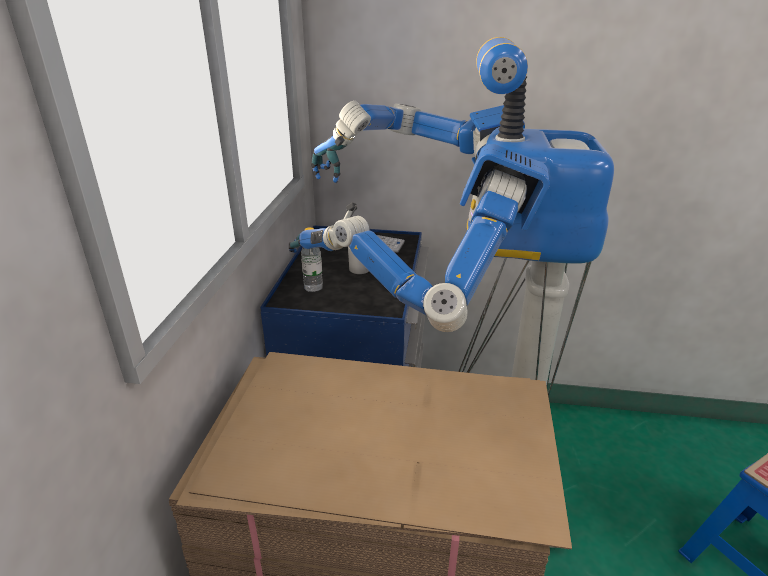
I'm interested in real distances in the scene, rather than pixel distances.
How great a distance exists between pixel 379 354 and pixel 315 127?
38.39 inches

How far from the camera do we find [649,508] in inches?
81.70

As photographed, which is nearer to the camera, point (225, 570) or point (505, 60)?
point (225, 570)

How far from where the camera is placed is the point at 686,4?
5.617 ft

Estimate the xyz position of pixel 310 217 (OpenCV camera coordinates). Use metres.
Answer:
(-0.308, -0.296, 2.206)

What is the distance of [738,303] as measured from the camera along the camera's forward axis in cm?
220.2

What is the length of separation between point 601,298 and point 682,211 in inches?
18.49

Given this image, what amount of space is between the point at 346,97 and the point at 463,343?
4.015 feet

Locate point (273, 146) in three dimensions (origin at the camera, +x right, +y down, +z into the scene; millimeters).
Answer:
(-355, -455, 1690)

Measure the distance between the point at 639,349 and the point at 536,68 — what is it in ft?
4.352

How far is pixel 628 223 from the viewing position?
6.888ft

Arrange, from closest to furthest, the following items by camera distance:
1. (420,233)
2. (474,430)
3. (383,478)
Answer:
1. (383,478)
2. (474,430)
3. (420,233)

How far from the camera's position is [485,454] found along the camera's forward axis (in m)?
1.141

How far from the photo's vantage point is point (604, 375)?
8.128ft

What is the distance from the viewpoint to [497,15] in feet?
5.919

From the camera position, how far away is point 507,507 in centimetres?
102.9

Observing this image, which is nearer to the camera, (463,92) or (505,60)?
(505,60)

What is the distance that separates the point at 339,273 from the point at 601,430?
4.844ft

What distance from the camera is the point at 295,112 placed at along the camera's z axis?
5.917 feet

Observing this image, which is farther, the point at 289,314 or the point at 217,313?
the point at 289,314

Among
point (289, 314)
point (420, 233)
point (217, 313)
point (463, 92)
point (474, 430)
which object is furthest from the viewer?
point (420, 233)

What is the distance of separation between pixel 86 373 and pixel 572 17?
1790 millimetres

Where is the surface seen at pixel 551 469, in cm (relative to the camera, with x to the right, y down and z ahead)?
(35.3, 38.2, 110.7)
